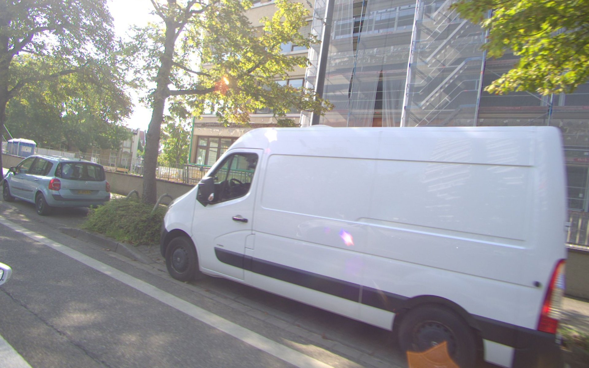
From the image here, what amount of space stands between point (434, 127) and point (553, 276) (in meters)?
1.62

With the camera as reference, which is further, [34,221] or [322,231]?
[34,221]

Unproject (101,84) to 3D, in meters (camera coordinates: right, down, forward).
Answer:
(-7.69, -4.11, 11.94)

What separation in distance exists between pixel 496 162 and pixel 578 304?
506 centimetres

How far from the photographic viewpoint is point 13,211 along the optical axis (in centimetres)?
832

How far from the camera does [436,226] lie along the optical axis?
297 cm

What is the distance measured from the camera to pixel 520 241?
264cm

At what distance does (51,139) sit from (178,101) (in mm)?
55690

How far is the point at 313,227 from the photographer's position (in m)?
3.57

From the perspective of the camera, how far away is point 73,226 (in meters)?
6.88

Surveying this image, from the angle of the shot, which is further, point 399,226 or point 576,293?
point 576,293

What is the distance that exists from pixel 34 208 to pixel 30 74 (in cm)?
615

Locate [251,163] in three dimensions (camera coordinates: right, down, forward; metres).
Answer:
(-0.61, -0.38, 4.15)

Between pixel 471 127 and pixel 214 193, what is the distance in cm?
333

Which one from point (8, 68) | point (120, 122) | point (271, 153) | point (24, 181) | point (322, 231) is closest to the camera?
point (322, 231)

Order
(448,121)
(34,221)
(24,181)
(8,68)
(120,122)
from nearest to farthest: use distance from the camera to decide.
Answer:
(448,121) < (34,221) < (24,181) < (8,68) < (120,122)

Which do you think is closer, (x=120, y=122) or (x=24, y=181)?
(x=24, y=181)

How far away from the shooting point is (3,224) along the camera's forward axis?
6.49 m

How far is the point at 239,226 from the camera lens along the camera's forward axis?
4104 millimetres

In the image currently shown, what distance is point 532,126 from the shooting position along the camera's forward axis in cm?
275

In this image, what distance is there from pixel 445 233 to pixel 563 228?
34.7 inches

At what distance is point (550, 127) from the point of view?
2661mm

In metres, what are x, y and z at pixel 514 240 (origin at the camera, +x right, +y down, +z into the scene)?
(1.93, 0.41, 2.67)
